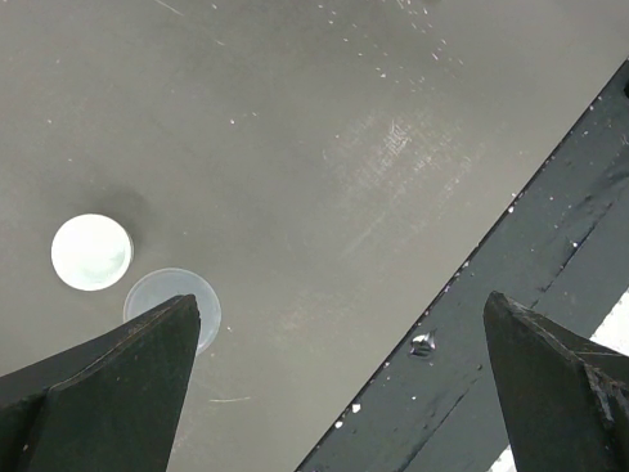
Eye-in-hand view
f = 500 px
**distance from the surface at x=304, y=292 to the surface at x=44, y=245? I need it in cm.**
I'd say 17.5 centimetres.

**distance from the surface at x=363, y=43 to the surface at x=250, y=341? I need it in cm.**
I'd say 22.5 centimetres.

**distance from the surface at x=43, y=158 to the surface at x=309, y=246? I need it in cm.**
I'd say 18.5 centimetres.

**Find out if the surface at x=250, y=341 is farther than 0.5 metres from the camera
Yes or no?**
no

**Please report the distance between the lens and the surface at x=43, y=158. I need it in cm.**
About 33.6 centimetres from the camera.

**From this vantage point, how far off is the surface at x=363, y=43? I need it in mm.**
The surface at x=363, y=43 sits about 357 millimetres away.

